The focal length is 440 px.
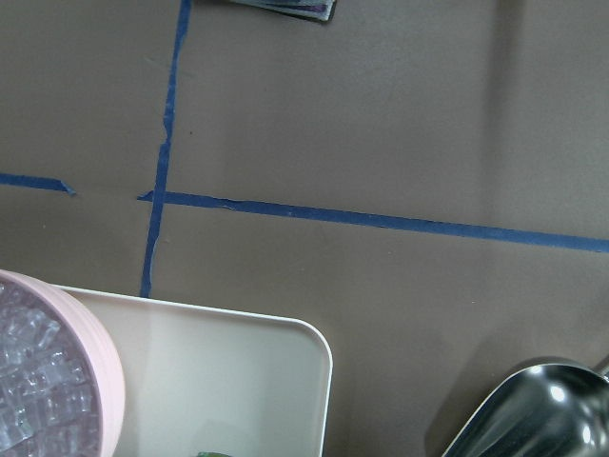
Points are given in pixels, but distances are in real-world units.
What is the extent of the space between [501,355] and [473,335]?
0.088ft

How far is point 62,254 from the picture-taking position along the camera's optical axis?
38.4cm

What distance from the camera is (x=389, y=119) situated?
0.367 m

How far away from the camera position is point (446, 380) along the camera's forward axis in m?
0.353

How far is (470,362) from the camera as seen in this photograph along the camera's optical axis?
1.156 ft

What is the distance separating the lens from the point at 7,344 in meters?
0.316

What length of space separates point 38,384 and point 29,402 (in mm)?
15

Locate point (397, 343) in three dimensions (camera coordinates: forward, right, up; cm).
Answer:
(35.8, 7.4, -9.4)

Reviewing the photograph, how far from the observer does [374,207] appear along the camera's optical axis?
0.365m

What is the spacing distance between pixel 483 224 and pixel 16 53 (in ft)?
1.434

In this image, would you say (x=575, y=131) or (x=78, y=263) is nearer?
(x=575, y=131)

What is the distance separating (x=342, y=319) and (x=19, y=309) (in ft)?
0.792

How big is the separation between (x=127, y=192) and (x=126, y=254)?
0.176ft

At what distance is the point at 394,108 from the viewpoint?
1.205 feet

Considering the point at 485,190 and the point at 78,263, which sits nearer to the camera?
the point at 485,190

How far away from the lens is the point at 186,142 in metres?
0.380

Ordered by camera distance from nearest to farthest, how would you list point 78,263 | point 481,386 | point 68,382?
point 68,382 → point 481,386 → point 78,263

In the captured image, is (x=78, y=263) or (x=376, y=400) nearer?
(x=376, y=400)

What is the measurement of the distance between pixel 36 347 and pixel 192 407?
127mm

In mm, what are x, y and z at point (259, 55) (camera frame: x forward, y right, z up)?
(379, -40, 148)

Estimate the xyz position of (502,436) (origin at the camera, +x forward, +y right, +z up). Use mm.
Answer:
(322, 145, -154)

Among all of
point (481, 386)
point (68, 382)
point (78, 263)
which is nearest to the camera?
point (68, 382)

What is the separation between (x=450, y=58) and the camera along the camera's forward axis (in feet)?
1.200
